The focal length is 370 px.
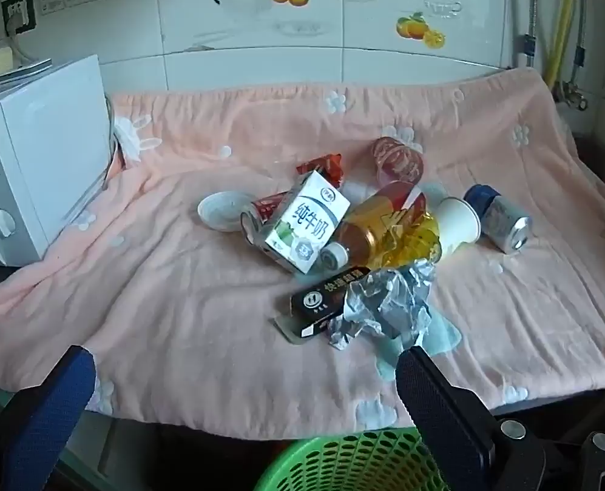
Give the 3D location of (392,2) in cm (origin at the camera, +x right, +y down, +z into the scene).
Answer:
(17.6, -42.6, 54.9)

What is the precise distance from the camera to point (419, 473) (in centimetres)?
39.5

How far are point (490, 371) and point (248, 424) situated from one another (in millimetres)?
240

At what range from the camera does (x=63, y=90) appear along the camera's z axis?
42.2cm

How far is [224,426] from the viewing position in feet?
0.939

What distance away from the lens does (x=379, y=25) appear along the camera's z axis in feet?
1.890

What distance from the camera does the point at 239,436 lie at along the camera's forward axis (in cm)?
28.7

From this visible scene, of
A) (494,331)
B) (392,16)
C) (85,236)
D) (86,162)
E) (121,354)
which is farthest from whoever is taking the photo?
(392,16)

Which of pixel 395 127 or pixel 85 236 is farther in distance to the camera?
pixel 395 127

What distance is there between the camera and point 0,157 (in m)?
0.315

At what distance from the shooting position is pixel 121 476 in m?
0.607

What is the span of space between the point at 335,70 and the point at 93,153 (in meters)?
0.447

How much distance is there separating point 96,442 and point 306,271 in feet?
1.686

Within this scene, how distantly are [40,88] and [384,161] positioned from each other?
1.838ft

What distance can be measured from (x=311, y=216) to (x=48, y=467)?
38.3cm

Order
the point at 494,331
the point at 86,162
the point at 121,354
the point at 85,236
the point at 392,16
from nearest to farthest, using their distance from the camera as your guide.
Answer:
the point at 121,354
the point at 494,331
the point at 85,236
the point at 86,162
the point at 392,16

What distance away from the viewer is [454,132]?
0.638 meters

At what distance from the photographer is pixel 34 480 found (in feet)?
0.188

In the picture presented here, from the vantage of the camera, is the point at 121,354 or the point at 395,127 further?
the point at 395,127

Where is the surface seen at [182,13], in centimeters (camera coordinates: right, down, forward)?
(-19.7, -41.2, 54.4)

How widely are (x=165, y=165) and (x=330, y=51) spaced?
37.0cm

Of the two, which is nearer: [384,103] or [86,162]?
[86,162]

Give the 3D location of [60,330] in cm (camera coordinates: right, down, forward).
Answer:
(-26.5, 9.7, 34.4)
